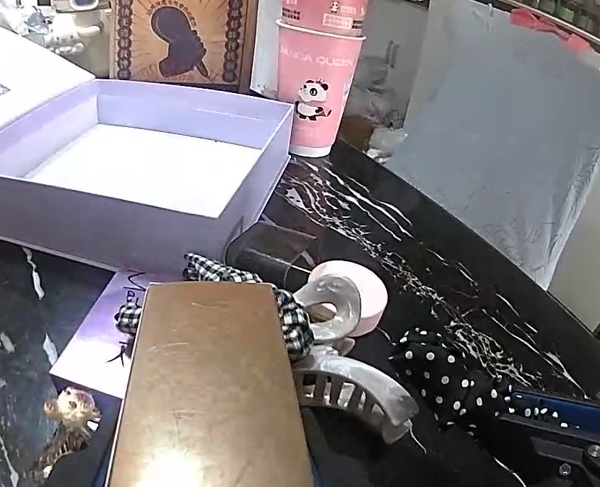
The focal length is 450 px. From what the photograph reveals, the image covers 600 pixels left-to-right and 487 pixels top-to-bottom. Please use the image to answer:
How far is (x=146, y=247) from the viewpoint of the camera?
10.03 inches

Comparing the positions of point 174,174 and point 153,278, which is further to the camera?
point 174,174

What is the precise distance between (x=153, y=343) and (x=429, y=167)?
2.893 ft

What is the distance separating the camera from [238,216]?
28.0 cm

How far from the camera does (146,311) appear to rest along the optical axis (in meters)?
0.132

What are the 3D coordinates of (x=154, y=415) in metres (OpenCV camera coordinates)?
(-0.033, 0.040, 0.093)

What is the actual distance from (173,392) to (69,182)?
0.312 metres

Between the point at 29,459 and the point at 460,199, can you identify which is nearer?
the point at 29,459

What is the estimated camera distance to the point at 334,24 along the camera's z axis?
1.206 feet

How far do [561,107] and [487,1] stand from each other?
3.173 feet

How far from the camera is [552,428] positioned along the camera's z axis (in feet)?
0.453

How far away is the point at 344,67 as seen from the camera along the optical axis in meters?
0.401

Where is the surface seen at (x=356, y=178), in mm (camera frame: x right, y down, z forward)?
(57, -65, 437)

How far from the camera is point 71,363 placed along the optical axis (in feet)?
0.625

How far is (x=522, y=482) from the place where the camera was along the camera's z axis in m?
0.200

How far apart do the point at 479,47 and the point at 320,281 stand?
85.6 centimetres

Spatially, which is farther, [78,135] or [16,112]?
[78,135]
